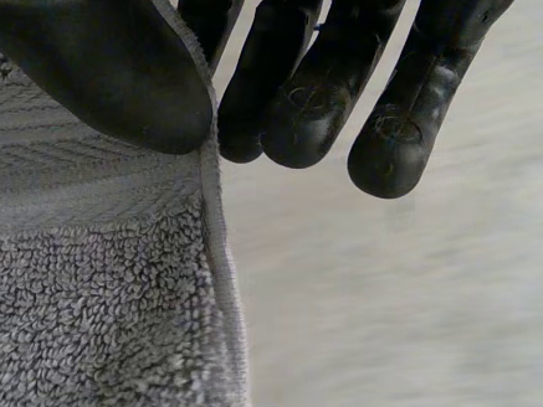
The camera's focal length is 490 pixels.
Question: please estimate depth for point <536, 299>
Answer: 0.531 m

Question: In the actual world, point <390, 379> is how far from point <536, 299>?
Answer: 0.173 m

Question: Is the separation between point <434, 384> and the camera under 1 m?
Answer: yep

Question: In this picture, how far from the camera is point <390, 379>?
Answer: 0.518 m

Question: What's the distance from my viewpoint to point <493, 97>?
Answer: 0.551 m

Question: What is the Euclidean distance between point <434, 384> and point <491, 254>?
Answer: 0.148 m

